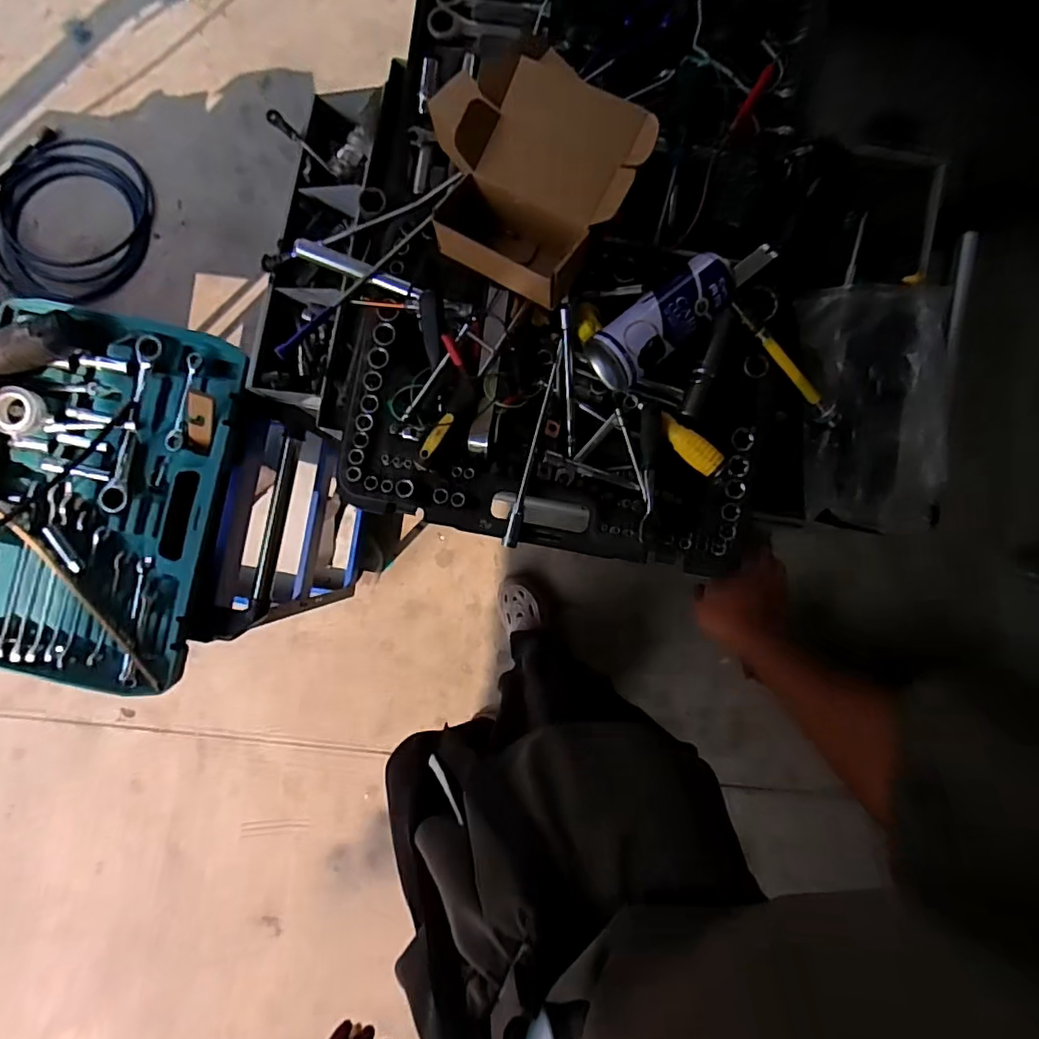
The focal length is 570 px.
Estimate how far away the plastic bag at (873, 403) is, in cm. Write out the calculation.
Edges: (872, 285), (872, 528)
Physical size ~ 28.2 cm
Size in pixels = 528 - 285 = 243 px
Distance from the camera = focal length * physical size / size in pixels = 570 * 28.2 / 243 = 66.1 cm
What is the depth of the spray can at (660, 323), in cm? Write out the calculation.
Edges: (596, 375), (729, 263)
Physical size ~ 17.9 cm
Size in pixels = sqrt((729 - 596)**2 + (375 - 263)**2) = 174 px
Distance from the camera = focal length * physical size / size in pixels = 570 * 17.9 / 174 = 58.6 cm
